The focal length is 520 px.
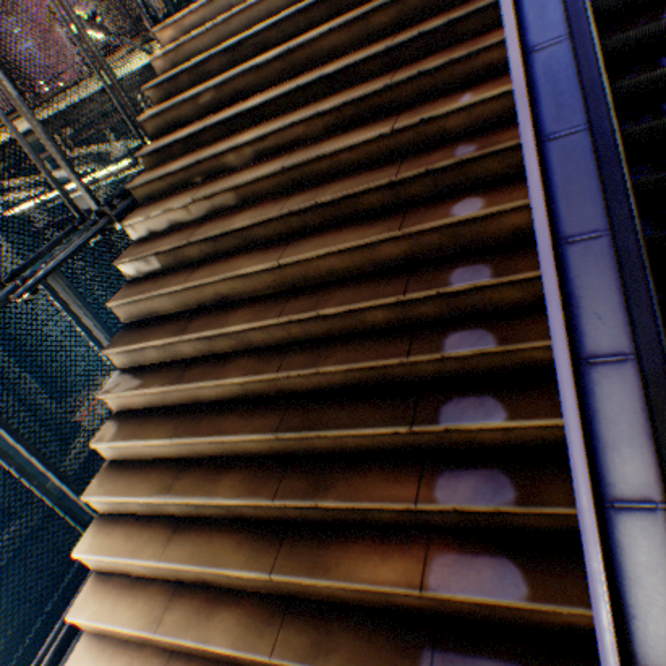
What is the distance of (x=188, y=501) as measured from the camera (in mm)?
3976

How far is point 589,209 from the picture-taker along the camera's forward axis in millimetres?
2321

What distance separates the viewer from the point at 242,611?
3.70m

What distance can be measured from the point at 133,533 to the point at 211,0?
17.8 feet

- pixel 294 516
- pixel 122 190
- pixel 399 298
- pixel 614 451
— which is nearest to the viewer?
pixel 614 451

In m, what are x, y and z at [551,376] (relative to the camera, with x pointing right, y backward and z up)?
(1.26, -3.00, -0.24)

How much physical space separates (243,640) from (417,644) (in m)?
1.17

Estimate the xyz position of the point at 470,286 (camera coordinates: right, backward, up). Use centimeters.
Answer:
(85, -317, 30)

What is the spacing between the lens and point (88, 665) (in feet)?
14.0

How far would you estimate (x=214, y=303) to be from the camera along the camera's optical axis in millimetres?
4555

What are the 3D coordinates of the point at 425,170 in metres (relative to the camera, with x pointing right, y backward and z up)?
(0.64, -3.50, 1.13)

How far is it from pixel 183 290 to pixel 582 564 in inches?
138

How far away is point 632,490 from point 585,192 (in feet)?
4.22

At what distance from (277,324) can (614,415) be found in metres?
2.44

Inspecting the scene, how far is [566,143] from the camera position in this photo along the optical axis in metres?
2.44

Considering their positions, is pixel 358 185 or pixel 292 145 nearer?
pixel 358 185

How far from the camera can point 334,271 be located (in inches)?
154

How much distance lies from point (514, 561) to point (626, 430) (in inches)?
44.5

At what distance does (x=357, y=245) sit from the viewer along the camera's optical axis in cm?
365

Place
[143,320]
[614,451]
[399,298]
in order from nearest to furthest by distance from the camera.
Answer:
[614,451] < [399,298] < [143,320]

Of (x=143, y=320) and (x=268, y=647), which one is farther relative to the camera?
(x=143, y=320)

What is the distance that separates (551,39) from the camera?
2.59 meters

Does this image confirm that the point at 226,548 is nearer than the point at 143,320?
Yes
